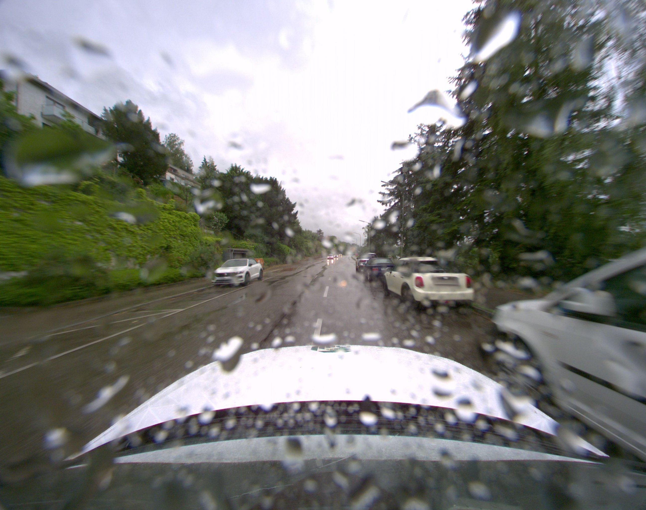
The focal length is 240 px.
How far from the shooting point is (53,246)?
900cm

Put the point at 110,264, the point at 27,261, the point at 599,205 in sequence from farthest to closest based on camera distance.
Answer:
the point at 110,264 > the point at 27,261 > the point at 599,205

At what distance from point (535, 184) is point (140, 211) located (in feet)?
58.7

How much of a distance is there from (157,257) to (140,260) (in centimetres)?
99

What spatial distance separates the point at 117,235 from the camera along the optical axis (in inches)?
465

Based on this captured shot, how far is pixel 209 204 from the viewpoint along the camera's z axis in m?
36.5

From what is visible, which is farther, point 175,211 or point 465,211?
point 175,211

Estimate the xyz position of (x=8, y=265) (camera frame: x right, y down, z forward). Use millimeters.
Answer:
(-10300, 373, 7804)

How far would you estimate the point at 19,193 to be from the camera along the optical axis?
26.7 feet

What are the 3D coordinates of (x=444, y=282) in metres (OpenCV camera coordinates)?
(2.99, 0.73, 6.14)

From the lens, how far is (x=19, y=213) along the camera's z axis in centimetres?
812

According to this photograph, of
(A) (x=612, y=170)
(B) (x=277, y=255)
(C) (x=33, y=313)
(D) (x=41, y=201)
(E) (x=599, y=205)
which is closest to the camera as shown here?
(E) (x=599, y=205)

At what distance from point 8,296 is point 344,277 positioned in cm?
1383

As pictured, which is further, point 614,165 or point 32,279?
point 32,279

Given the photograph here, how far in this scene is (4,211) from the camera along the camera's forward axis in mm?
7766

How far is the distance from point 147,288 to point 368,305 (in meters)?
10.3

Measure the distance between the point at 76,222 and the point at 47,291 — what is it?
396 cm

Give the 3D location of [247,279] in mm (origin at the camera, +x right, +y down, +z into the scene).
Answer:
(-4199, 1331, 12606)

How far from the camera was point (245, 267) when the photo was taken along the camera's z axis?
13.1 meters

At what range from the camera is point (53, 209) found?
9061mm

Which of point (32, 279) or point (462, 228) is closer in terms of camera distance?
point (32, 279)

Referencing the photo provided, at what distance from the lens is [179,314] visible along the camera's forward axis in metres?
6.62

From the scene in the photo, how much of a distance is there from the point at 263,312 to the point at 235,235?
32.4 metres
